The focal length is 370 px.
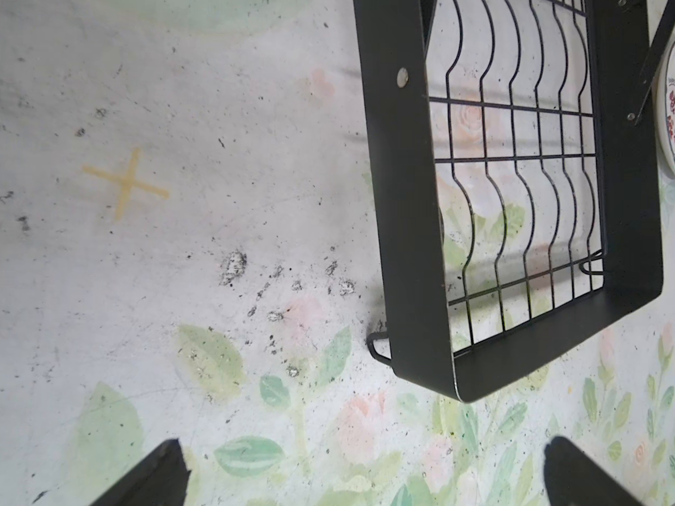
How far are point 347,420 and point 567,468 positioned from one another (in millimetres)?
162

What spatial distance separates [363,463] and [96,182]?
0.682ft

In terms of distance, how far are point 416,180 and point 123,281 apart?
0.141 meters

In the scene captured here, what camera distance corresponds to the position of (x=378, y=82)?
0.628 ft

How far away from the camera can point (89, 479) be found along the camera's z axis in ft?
0.550

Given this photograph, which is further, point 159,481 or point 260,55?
point 260,55

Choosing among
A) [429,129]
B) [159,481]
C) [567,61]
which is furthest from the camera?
[567,61]

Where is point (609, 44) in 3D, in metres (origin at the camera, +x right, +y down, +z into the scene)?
(0.255, -0.182, 0.321)

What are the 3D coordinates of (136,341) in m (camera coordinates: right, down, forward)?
(-0.091, 0.038, 0.176)

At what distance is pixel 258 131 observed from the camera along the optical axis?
0.204 metres

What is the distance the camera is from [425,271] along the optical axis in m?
0.178

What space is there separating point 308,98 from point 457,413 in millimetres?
237

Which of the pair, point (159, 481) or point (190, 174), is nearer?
point (159, 481)

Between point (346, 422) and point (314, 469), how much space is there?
30 mm

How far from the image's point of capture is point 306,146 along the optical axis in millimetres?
217

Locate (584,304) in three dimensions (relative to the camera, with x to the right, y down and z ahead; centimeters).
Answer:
(22.1, 4.2, 30.7)

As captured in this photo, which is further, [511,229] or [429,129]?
[511,229]

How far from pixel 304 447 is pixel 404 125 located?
17.6 centimetres

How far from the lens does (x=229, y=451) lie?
195mm

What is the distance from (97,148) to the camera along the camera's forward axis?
6.68 inches

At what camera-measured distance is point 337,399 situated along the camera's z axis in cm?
22.6

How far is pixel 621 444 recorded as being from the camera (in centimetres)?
41.5

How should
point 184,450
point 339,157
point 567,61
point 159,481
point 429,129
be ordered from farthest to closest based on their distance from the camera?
point 567,61 → point 339,157 → point 184,450 → point 429,129 → point 159,481
